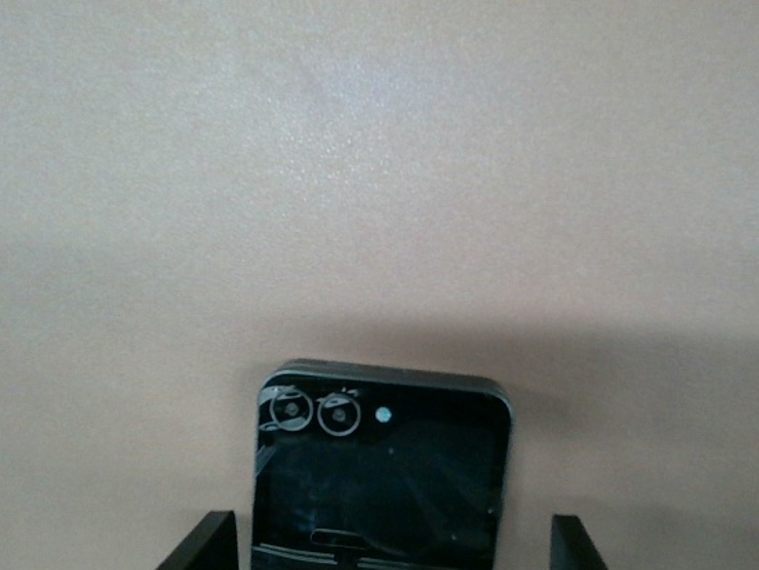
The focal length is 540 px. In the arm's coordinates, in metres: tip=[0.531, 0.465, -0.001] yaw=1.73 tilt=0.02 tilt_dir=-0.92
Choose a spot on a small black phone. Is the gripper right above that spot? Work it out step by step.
Small black phone: at (380, 518)
Spot straight below the gripper: (398, 527)
Offset right in the image ≈ -0.004 m
Offset up in the image ≈ 0.010 m
Image right, in the arm's axes = (cos(yaw), sin(yaw)) = (cos(1.73), sin(1.73)) = (-0.159, 0.987)
Image up, in the arm's axes = (-sin(yaw), cos(yaw)) = (-0.987, -0.159)
Move = offset right * image right + offset up * image up = -0.004 * (-0.159, 0.987) + 0.010 * (-0.987, -0.159) = (-0.009, -0.006) m
Goal = tip + move = (0.531, 0.465) + (-0.009, -0.006) = (0.522, 0.459) m
Length of the move = sqrt((-0.009)^2 + (-0.006)^2) = 0.011 m
Lined up (within 0.02 m)? 0.011 < 0.02, so yes
